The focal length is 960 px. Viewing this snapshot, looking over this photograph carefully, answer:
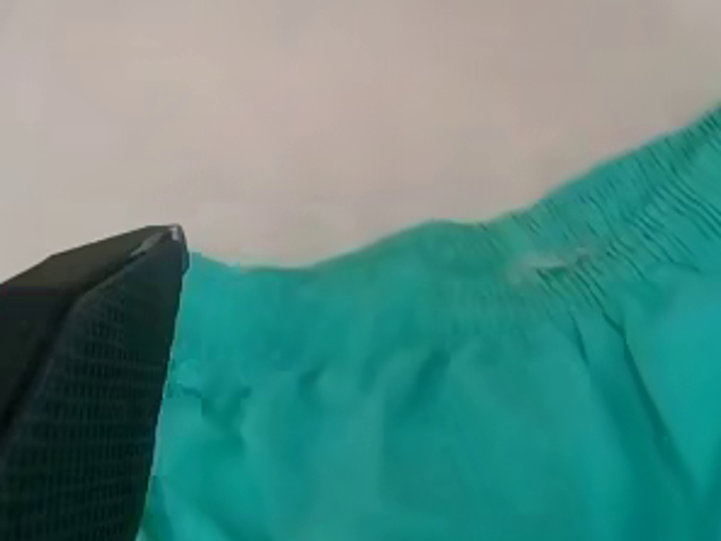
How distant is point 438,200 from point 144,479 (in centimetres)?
23.2

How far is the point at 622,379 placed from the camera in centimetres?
24.5

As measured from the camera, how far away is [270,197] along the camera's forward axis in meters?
0.343

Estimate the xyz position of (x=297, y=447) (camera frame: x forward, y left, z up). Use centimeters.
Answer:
(25.4, 1.6, -4.5)

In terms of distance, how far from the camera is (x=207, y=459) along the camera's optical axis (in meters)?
0.280

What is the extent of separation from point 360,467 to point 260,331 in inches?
2.77

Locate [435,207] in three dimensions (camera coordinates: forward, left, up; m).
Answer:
(0.318, -0.025, 0.021)

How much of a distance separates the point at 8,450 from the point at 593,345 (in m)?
0.204

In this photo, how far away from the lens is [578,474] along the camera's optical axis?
22.5 cm

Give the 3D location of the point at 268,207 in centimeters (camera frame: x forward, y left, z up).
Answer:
(34.1, 3.2, 2.3)

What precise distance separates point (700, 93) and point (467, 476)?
0.162 meters

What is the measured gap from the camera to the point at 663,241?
0.265m

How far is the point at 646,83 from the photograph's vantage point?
1.054 feet

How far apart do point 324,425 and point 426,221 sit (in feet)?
0.288

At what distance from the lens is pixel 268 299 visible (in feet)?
0.986

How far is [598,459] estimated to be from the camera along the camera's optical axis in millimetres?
227

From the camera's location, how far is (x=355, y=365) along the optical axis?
0.266 m
